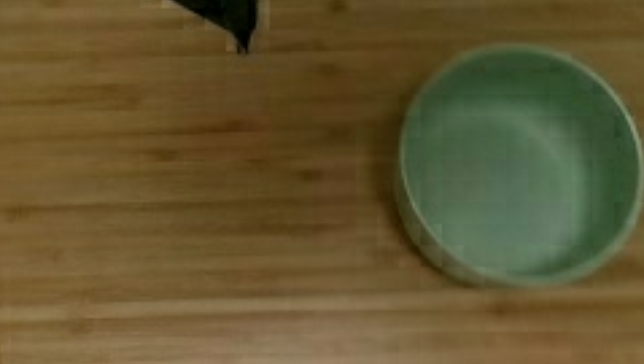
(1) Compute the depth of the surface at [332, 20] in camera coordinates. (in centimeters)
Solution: 45.8 cm
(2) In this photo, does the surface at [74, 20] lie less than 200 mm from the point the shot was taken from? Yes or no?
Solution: no
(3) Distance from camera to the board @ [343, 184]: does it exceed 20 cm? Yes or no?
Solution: yes
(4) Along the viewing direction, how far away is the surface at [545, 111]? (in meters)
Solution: 0.440 m
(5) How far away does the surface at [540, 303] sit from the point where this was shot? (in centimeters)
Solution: 43.1 cm
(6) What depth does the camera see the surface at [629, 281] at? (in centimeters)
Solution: 43.8 cm
